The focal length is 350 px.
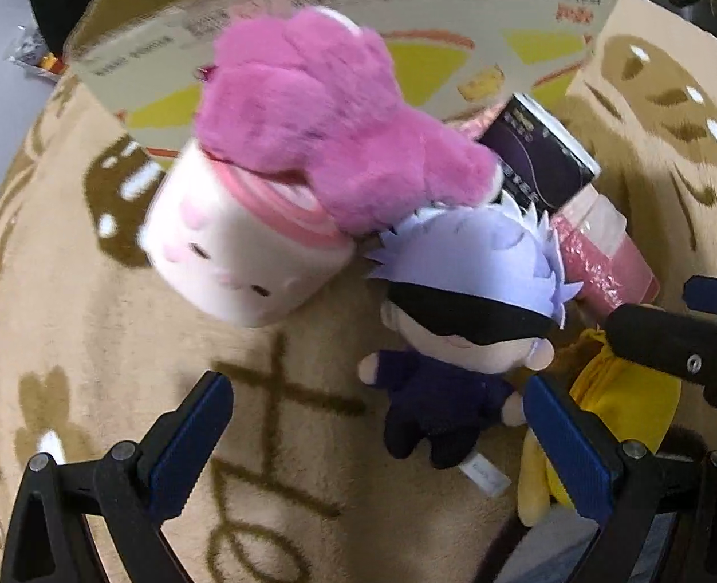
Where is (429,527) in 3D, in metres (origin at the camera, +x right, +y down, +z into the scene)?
(0.032, 0.112, 0.137)

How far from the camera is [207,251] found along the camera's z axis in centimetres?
11.2

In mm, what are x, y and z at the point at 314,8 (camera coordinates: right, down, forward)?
(-14, -83, 79)

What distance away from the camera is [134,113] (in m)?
0.119

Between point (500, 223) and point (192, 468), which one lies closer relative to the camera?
point (192, 468)

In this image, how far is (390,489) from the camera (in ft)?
0.470

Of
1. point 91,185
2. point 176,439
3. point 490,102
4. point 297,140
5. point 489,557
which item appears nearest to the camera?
point 176,439

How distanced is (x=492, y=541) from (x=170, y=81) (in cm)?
25.4

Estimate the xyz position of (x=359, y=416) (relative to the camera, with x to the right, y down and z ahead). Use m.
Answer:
(0.000, 0.056, 0.152)

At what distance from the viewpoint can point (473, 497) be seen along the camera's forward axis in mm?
140

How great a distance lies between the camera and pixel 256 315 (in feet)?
0.444

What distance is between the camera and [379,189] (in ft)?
0.380

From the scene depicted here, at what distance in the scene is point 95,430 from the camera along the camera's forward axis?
0.508 ft

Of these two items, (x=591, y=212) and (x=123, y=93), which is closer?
(x=123, y=93)

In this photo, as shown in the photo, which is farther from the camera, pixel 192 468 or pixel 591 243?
pixel 591 243

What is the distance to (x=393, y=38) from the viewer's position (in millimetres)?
117

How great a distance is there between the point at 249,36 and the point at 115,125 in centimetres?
20.0

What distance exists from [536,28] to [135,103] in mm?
183

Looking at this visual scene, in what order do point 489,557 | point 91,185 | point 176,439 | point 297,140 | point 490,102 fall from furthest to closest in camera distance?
1. point 91,185
2. point 490,102
3. point 489,557
4. point 297,140
5. point 176,439

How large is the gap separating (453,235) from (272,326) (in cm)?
9.4

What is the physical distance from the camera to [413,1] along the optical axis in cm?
9.8

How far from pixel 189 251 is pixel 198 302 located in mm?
24

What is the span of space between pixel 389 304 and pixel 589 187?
0.122 meters
